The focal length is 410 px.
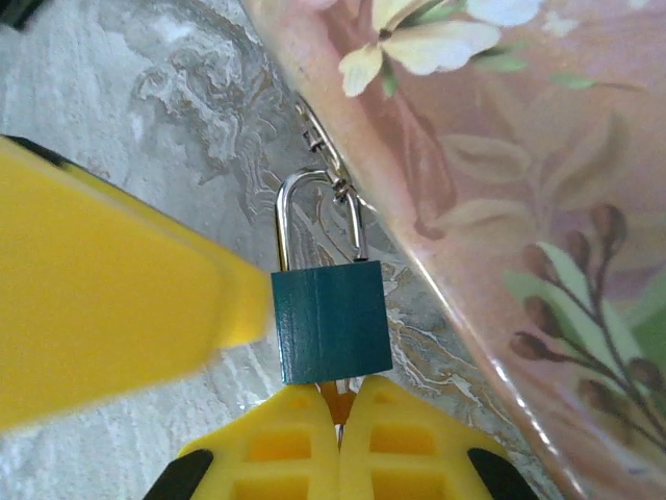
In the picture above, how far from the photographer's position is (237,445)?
6.6 cm

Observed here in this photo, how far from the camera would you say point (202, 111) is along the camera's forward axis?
0.209 meters

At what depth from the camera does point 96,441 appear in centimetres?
18.2

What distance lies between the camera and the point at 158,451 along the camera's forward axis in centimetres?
16.7

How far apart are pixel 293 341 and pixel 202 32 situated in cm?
20.9

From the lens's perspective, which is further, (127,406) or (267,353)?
(127,406)

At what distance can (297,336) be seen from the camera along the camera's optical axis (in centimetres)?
8.7

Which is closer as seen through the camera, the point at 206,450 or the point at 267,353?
the point at 206,450

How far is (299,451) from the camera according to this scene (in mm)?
72

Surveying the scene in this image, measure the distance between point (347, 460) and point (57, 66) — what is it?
0.343 meters

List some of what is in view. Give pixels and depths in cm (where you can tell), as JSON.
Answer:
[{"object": "key", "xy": [335, 400], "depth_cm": 8.3}, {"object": "blue padlock", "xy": [331, 322], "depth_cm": 8.8}, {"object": "pink pouch", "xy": [500, 156]}]

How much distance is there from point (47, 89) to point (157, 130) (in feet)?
0.441

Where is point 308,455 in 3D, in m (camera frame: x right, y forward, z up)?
(-0.004, 0.064, -0.033)

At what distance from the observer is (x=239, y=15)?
0.216m

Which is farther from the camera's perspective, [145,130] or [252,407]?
[145,130]

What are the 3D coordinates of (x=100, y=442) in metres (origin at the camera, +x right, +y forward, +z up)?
(-0.105, 0.181, -0.086)

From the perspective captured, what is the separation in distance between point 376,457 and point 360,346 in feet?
0.093

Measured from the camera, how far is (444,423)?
71 mm
